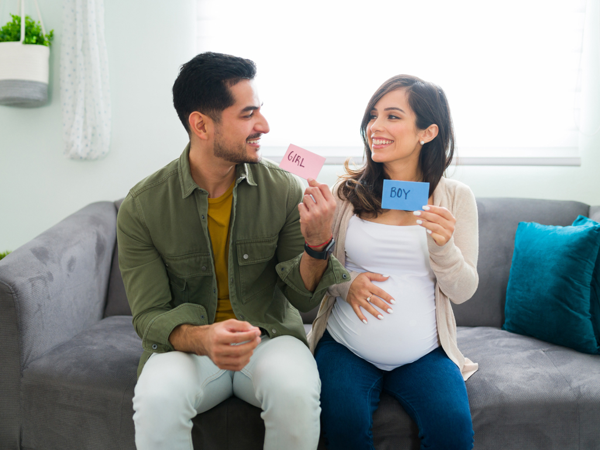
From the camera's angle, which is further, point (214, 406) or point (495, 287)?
point (495, 287)

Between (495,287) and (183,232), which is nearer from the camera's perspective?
(183,232)

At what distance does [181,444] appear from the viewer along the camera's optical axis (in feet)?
3.37

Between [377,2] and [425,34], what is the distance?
27 centimetres

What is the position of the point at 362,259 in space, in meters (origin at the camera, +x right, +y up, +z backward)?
(0.19, -0.11, -1.34)

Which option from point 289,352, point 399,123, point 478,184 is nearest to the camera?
point 289,352

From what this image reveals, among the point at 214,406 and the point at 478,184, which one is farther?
the point at 478,184

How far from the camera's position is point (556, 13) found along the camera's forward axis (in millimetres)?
2047

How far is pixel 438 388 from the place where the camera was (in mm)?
1142

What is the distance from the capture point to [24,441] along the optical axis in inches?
53.9

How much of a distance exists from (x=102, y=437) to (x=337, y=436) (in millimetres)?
708

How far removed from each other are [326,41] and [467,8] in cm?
68

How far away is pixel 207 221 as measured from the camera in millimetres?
1289

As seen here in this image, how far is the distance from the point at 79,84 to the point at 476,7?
1.92 metres

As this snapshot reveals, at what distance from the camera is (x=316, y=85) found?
2.15 metres

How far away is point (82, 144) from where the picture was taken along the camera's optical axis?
6.94 ft

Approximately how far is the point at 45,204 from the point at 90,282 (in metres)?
0.82

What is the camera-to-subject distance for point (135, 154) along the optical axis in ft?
7.25

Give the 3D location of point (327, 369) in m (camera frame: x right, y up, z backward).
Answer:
(0.08, -0.40, -1.21)

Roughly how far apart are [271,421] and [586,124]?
6.60 ft

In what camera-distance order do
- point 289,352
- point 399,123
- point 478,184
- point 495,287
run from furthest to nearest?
point 478,184 → point 495,287 → point 399,123 → point 289,352

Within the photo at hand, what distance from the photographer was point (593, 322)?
151 centimetres

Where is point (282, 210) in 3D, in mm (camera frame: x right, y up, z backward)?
(-56, 46, -1354)
